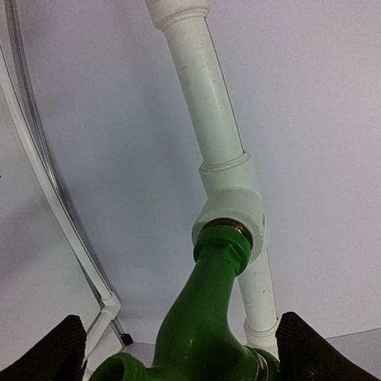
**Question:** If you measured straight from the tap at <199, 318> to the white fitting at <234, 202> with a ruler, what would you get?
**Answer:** Straight line: 2.8 in.

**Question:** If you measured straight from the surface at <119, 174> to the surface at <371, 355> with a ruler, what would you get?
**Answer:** Straight line: 23.9 in.

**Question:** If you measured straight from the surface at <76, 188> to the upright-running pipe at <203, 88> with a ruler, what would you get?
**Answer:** Straight line: 18.0 in.

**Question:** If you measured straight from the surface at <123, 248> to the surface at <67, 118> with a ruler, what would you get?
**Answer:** Straight line: 11.2 in.

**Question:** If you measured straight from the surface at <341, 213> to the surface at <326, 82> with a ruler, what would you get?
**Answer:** Straight line: 8.1 in.

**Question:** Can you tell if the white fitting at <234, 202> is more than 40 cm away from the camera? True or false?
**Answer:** False.

